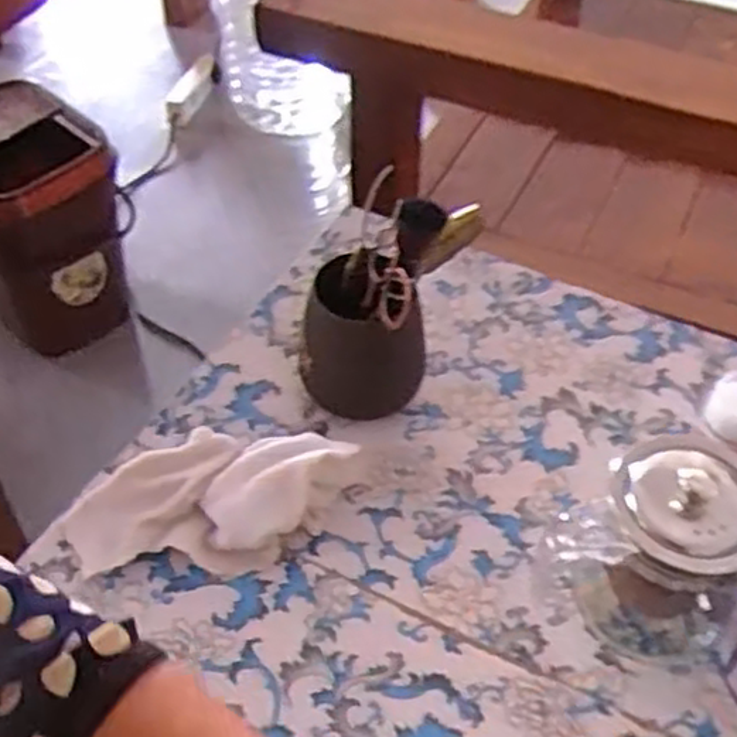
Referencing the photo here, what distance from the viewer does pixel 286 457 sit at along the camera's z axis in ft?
1.76

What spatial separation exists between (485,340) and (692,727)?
0.937ft

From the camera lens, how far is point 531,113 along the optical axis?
77.6cm

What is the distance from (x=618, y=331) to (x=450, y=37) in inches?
10.35

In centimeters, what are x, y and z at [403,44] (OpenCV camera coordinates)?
(2.8, -25.4, 76.3)

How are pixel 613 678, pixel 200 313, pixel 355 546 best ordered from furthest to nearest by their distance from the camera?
pixel 200 313 > pixel 355 546 > pixel 613 678

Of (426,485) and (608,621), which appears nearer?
(608,621)

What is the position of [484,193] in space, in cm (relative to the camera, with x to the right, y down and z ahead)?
(12.4, -18.6, 102.8)

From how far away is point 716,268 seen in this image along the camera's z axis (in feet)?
3.01

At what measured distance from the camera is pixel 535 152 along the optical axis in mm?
1045

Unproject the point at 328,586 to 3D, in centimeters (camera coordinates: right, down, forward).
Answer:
(-2.2, 12.0, 53.0)

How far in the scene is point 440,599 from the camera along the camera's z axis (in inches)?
20.73

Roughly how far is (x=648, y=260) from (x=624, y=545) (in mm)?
539

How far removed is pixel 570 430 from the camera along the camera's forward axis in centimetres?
61.1

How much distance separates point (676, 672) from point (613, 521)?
0.337 ft

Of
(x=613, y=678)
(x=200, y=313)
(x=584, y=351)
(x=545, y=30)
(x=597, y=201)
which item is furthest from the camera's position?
(x=200, y=313)

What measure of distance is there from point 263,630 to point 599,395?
0.27 meters

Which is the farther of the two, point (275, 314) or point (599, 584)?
point (275, 314)

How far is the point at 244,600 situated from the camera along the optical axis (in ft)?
1.72

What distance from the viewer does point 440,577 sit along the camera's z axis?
0.54 meters

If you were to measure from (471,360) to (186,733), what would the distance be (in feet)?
1.26

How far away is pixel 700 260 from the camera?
36.59 inches

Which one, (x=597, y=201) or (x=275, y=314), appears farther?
(x=597, y=201)
